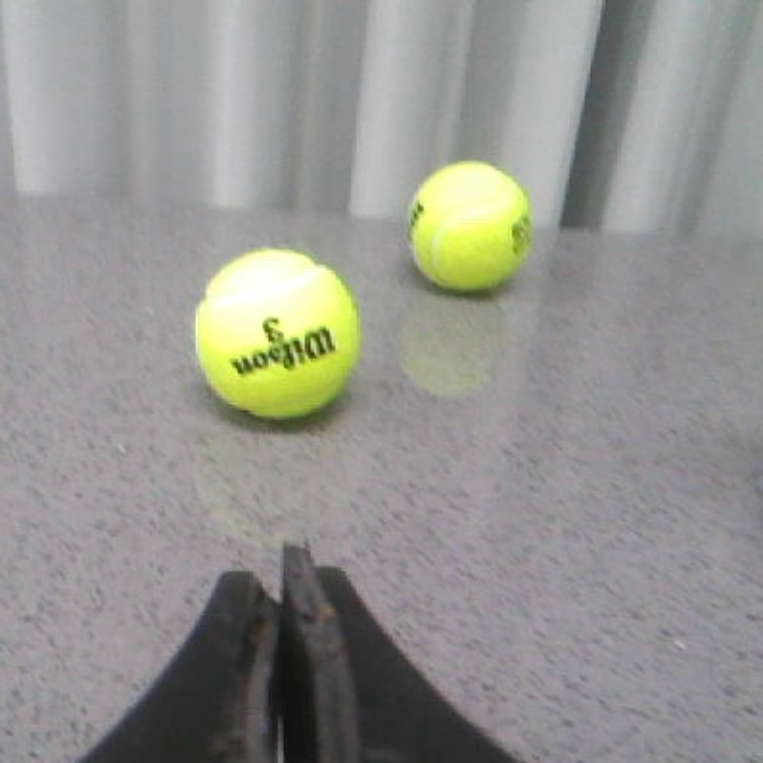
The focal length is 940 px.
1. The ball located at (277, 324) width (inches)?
2.5 inches.
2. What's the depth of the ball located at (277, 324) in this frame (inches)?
14.1 inches.
